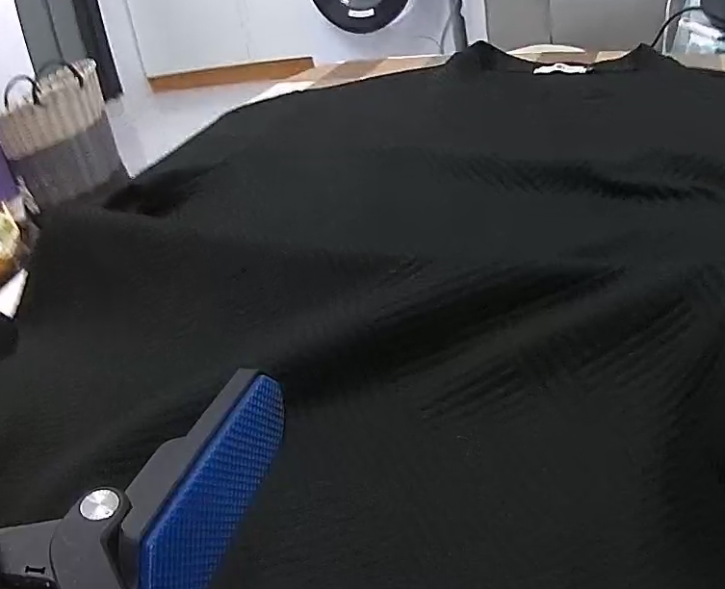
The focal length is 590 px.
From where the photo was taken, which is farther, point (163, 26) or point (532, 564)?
point (163, 26)

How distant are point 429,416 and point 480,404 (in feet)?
0.064

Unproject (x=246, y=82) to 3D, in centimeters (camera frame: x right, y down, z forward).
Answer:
(-59.7, -98.8, 270.2)

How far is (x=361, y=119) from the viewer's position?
493 millimetres

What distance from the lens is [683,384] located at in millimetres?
187

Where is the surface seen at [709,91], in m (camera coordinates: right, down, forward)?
(0.269, -0.159, 0.387)

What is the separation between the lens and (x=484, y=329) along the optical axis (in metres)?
0.240

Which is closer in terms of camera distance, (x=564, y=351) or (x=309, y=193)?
(x=564, y=351)

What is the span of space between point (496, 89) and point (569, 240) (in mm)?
250

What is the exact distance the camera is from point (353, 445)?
0.709 ft

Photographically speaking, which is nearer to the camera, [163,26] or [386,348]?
[386,348]

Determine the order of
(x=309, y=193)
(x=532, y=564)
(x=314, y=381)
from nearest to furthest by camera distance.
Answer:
(x=532, y=564)
(x=314, y=381)
(x=309, y=193)

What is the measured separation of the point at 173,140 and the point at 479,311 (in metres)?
2.232

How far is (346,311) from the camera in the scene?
264mm

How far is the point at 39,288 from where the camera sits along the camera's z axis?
34.4 cm

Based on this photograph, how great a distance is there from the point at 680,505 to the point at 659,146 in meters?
0.264

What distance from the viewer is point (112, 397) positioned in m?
0.274

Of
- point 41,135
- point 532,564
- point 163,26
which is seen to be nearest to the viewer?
point 532,564

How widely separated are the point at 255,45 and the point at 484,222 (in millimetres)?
2547

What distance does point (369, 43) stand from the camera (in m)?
2.122

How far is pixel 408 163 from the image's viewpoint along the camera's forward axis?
412mm

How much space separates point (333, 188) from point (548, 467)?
0.264 meters

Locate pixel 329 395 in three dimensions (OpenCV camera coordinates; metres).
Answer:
(-0.014, 0.040, 0.238)
